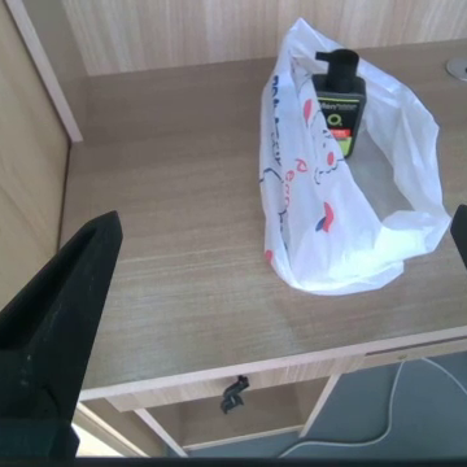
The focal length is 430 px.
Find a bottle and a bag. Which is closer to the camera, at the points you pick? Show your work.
Bottle: pixel (339, 84), depth: about 44.3 cm
Bag: pixel (347, 228), depth: about 32.7 cm
Depths: 32.7 < 44.3
Answer: bag
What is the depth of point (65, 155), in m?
0.53
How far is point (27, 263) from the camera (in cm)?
39.0
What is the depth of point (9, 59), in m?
0.40
